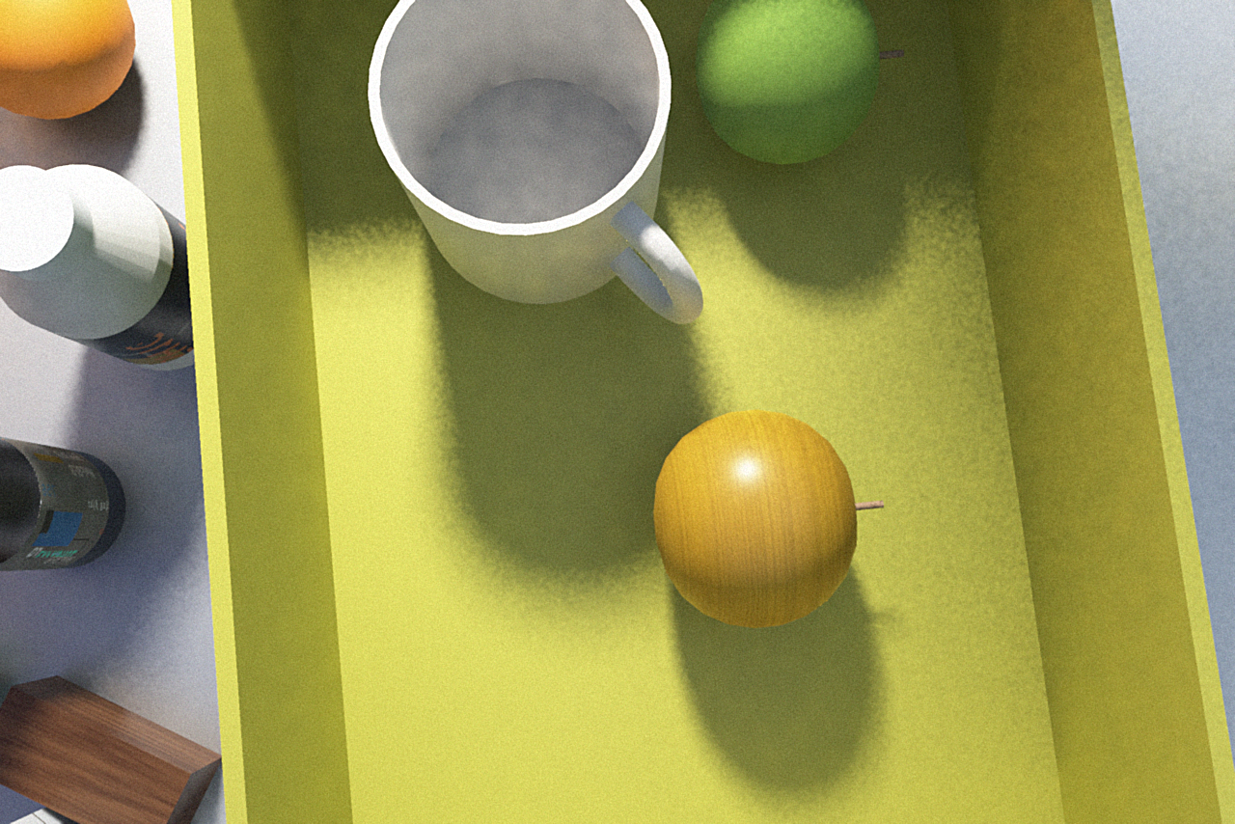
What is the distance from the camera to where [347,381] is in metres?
0.437

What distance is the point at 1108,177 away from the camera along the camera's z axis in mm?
334

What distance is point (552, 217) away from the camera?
44.1 cm

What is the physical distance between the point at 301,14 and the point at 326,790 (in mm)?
282

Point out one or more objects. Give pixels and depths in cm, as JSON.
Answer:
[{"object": "bottle", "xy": [96, 263], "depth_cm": 35.0}]

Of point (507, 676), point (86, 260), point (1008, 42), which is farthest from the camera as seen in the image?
point (507, 676)

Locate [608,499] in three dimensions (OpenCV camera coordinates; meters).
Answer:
(-0.003, 0.032, 0.433)

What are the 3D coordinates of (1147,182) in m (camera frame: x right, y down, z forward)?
(0.200, -0.086, 0.451)

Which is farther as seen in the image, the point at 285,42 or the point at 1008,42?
the point at 285,42

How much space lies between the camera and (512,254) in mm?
367

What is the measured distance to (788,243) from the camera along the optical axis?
444 mm

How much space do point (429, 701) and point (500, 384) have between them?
0.116 meters

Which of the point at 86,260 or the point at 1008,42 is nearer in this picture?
the point at 86,260

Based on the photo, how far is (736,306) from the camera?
0.441 m

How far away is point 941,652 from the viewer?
42.8 cm

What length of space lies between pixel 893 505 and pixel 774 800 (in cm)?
11.3

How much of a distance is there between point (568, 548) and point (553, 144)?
14.9 centimetres

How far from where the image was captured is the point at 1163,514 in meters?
0.323
